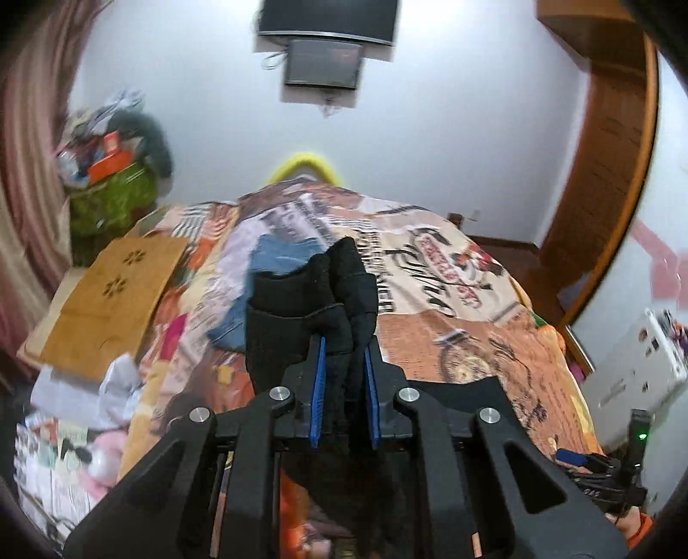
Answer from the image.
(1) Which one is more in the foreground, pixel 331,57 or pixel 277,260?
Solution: pixel 277,260
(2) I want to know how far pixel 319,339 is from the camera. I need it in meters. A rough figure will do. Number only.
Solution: 0.11
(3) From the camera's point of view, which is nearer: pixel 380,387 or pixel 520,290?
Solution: pixel 380,387
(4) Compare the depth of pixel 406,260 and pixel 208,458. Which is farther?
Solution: pixel 406,260
